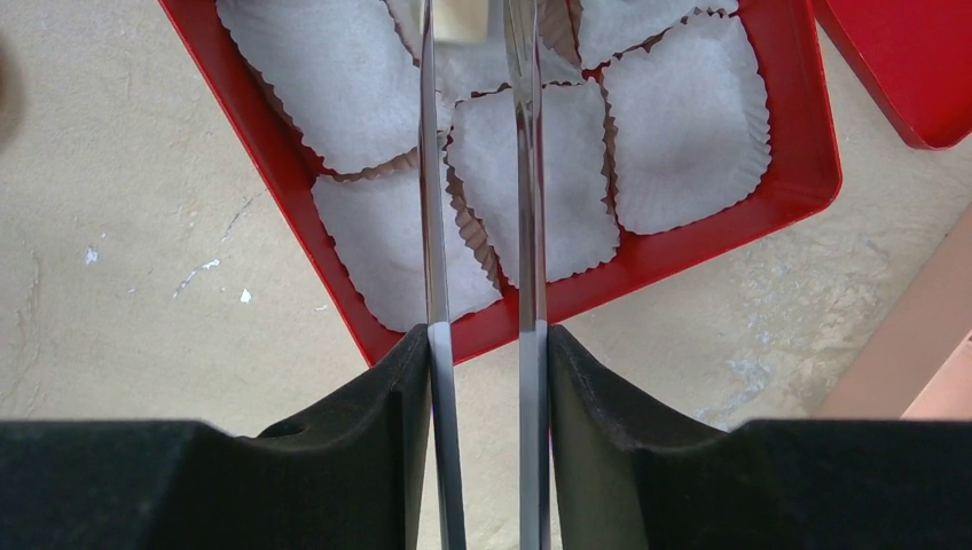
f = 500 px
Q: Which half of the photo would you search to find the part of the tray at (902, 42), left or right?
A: Right.
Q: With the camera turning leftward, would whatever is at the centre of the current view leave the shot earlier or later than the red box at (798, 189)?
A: Later.
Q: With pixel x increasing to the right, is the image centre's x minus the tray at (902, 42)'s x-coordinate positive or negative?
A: Negative.
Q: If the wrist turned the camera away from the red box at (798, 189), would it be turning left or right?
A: Left.
